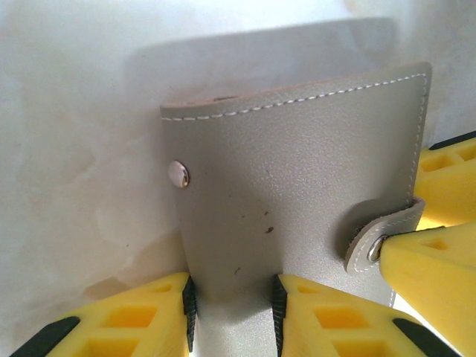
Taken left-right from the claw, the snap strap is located 45 mm to the right.
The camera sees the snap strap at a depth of 93 mm.
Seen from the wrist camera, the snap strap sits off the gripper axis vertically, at 16 mm up.
